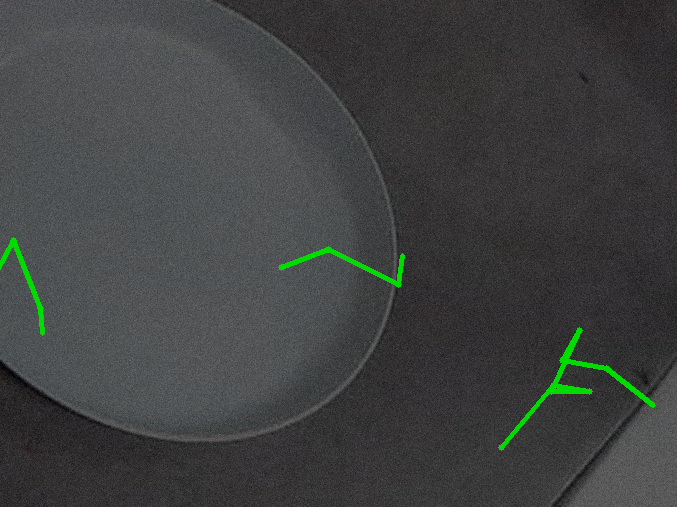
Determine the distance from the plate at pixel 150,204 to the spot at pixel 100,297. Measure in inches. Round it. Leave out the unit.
2
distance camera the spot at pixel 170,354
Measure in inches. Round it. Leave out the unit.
14
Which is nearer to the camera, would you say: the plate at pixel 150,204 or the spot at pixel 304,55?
plate at pixel 150,204
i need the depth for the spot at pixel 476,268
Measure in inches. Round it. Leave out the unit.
18
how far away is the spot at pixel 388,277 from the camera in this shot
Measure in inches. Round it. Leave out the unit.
16
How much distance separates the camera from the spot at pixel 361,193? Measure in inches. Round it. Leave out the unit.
17
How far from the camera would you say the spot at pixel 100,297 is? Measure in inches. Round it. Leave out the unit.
14
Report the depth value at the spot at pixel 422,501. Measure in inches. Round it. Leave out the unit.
15
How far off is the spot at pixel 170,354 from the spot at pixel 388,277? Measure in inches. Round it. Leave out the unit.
4
